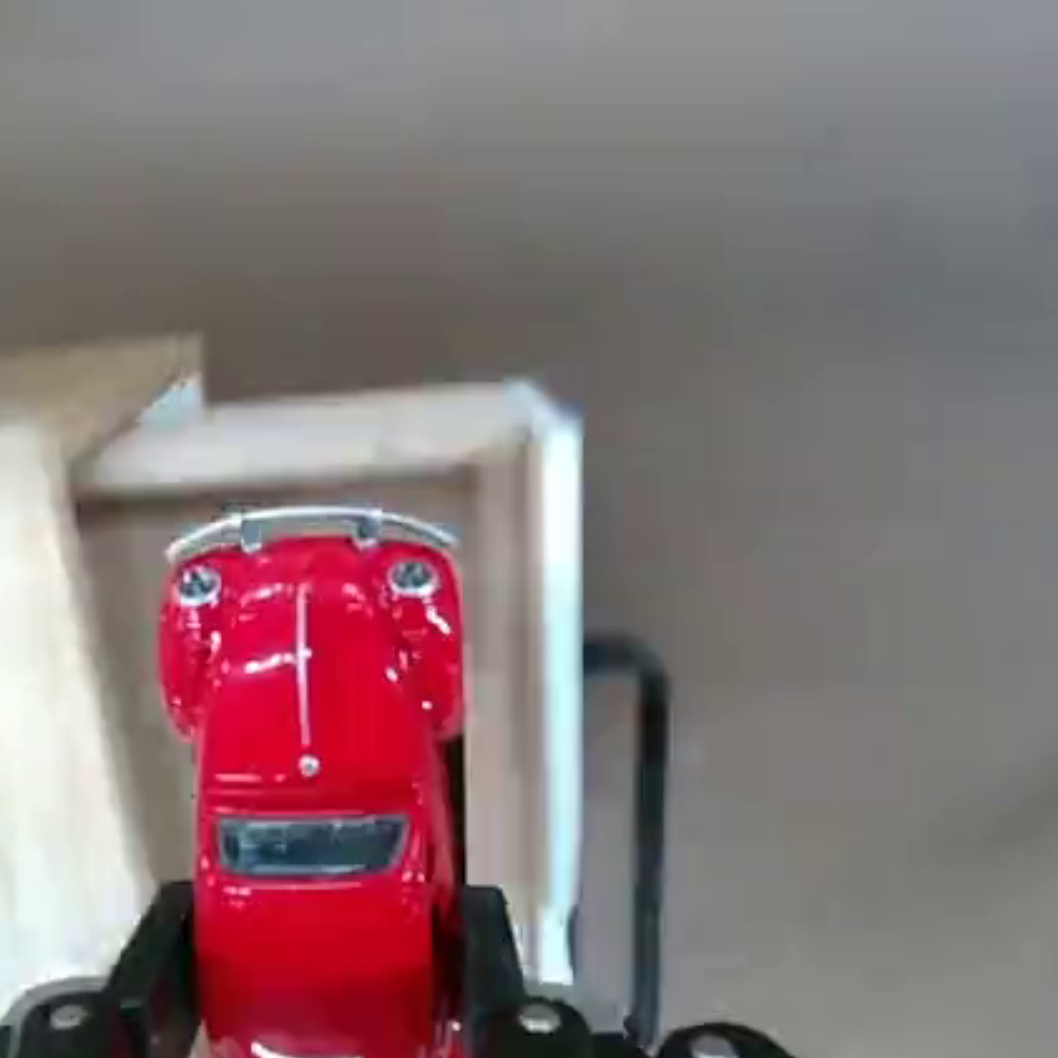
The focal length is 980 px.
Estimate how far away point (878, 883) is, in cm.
50.2
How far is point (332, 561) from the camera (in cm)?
14.0
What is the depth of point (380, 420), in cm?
26.2
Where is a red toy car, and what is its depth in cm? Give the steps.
Location: (307, 634)
Edge pixels: (200, 831), (457, 829)
Apparent span = √((457 - 200)² + (831 - 829)²) = 257 px
True span ≈ 3.7 cm
Distance = focal length × true span / apparent span = 980 × 3.7 / 257 = 14.1 cm
